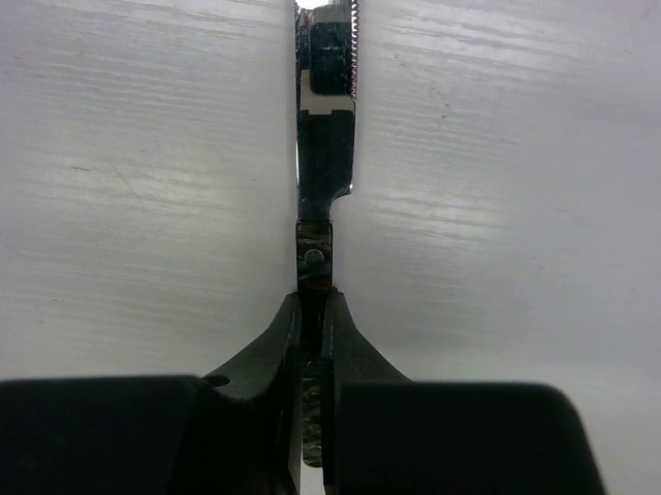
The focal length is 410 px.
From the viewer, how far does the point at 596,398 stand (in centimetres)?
18.5

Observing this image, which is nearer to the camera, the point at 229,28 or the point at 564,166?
the point at 229,28

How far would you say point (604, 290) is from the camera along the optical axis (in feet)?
0.52

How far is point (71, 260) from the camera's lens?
5.40 inches

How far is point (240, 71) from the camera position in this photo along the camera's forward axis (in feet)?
0.38

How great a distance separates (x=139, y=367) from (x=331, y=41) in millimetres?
136

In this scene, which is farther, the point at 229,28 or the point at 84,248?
the point at 84,248

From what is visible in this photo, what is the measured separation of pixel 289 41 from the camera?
114 millimetres

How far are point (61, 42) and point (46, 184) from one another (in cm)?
4.2

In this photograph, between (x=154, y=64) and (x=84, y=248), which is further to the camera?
(x=84, y=248)

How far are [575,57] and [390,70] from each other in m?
0.06

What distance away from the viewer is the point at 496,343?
0.545 feet

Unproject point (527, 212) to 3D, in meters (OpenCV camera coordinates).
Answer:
(0.068, -0.013, 0.142)

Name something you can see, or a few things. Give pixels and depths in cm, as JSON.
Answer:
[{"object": "dark serrated knife", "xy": [325, 155], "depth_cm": 12.5}]

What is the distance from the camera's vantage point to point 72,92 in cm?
11.5

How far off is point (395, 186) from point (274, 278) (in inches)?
2.09

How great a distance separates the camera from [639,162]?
13.7cm

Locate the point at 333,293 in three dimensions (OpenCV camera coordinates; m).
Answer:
(0.000, 0.015, 0.142)
